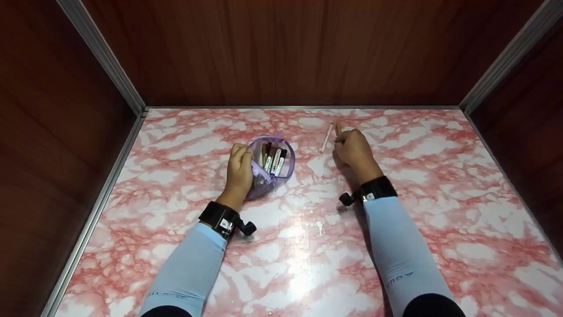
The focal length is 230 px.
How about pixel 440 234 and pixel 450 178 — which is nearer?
pixel 440 234

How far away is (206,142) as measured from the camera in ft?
2.410

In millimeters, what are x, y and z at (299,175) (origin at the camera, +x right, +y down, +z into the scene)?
(65, 42, 664)

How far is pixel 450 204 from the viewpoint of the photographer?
0.608m

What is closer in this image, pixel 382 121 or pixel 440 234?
pixel 440 234

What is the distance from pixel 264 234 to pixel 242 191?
118 mm

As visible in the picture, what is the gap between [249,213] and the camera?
599mm

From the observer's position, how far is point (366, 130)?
754 millimetres

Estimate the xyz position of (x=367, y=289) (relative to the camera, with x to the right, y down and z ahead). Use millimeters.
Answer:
(194, 276, 498)

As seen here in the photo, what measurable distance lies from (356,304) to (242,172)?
0.379 m

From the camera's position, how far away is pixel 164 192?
2.080 feet

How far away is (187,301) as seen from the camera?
1.397ft

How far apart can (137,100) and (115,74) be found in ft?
0.377

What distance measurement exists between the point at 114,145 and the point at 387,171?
85.3 centimetres

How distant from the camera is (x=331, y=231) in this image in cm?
57.0

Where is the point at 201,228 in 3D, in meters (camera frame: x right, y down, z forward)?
(-0.165, 0.150, 0.508)

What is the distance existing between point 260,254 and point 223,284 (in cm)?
10.0

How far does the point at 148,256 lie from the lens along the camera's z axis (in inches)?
21.29

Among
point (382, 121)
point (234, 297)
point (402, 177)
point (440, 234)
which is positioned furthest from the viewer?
point (382, 121)

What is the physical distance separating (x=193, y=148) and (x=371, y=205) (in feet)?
1.749

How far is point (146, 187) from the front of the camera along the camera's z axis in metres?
0.643

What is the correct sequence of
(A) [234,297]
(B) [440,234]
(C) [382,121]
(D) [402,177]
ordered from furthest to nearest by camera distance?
(C) [382,121] → (D) [402,177] → (B) [440,234] → (A) [234,297]

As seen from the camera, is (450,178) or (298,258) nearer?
(298,258)
